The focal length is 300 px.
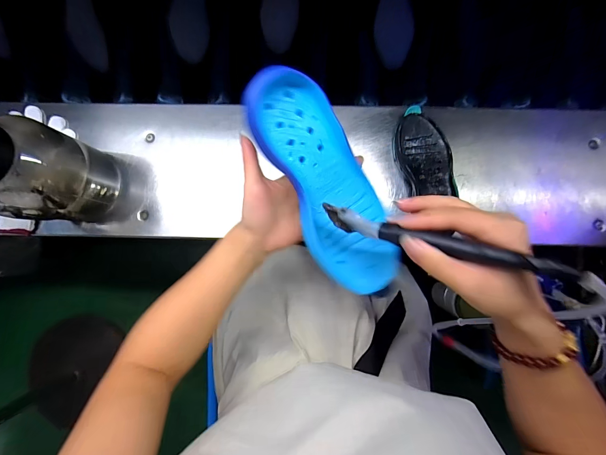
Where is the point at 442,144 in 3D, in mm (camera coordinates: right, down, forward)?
(232, -138, 495)

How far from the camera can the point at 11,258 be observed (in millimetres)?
907

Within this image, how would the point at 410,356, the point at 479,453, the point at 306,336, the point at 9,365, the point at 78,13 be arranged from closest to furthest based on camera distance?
the point at 479,453 < the point at 306,336 < the point at 410,356 < the point at 78,13 < the point at 9,365

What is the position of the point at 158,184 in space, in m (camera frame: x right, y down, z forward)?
(-0.251, -0.075, 0.518)

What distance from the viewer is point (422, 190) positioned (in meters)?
0.493

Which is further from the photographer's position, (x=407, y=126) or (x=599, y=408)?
(x=407, y=126)

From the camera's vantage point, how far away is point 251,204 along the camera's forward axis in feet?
1.005

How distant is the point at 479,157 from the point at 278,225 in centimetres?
39.8

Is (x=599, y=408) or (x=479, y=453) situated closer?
(x=479, y=453)

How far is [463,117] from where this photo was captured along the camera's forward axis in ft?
1.717

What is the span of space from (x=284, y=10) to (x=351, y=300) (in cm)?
52.1

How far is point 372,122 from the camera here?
52.0 cm

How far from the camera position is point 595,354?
1.095 ft

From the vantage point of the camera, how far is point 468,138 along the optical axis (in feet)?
1.694

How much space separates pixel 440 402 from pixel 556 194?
0.476 m

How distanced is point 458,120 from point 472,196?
0.451ft

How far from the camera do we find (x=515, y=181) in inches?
20.24

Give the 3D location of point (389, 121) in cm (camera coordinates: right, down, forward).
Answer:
(15.1, -18.4, 51.9)

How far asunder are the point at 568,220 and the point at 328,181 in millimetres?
487

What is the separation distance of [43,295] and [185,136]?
1249 millimetres

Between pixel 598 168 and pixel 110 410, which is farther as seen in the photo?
pixel 598 168

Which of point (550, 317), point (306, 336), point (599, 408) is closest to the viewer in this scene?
point (550, 317)

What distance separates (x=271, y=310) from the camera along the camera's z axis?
442 mm
